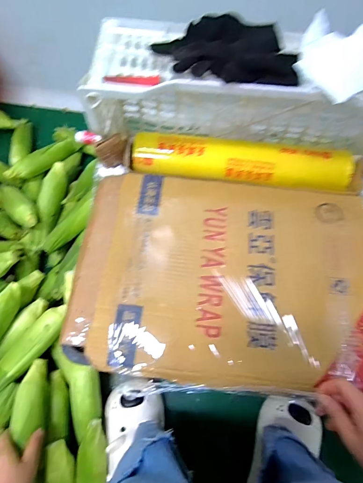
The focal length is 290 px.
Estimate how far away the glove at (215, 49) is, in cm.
42.7
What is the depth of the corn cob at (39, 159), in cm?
78.7
